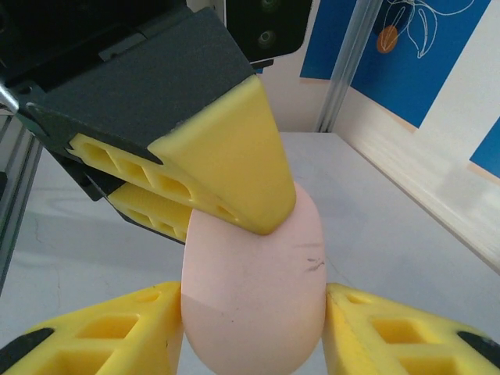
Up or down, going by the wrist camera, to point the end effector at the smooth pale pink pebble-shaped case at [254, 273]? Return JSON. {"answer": "up"}
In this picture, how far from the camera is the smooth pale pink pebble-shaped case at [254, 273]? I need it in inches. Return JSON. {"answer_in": 3.1}
